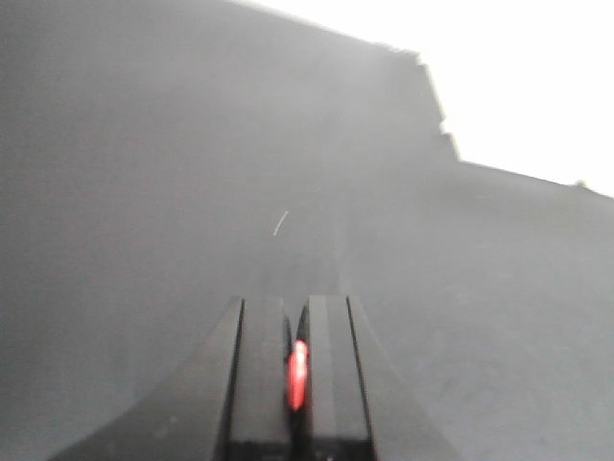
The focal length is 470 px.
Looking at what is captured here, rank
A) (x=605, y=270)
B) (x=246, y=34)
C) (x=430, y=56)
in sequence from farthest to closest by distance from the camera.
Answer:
1. (x=430, y=56)
2. (x=246, y=34)
3. (x=605, y=270)

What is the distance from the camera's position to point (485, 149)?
1.582ft

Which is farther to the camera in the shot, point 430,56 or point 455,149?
point 430,56

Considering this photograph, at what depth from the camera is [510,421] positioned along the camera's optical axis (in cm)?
31.9

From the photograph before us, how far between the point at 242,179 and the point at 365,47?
31.2 centimetres

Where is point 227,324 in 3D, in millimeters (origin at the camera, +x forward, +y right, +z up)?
(100, -14, -24)

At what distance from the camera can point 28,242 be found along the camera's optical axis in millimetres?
305

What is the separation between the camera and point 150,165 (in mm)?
375

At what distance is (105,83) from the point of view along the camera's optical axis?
42.2 centimetres

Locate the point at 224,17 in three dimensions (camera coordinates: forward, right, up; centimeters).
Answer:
(55.3, -8.3, 22.2)

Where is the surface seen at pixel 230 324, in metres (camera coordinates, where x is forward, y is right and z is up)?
(0.100, -0.014, -0.024)

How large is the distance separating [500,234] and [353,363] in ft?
1.30

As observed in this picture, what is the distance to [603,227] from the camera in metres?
0.49

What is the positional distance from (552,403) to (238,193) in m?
0.28

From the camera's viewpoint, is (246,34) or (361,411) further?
(246,34)

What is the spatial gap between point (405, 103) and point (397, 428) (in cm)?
51.3

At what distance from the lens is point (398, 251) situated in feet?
1.28

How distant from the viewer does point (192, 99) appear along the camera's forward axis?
1.450 ft

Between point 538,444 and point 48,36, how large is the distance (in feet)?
1.69

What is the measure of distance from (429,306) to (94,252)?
244mm

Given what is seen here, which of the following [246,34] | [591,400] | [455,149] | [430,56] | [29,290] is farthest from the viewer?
[430,56]

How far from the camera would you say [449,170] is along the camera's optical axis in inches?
19.10

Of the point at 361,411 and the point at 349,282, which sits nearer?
the point at 361,411
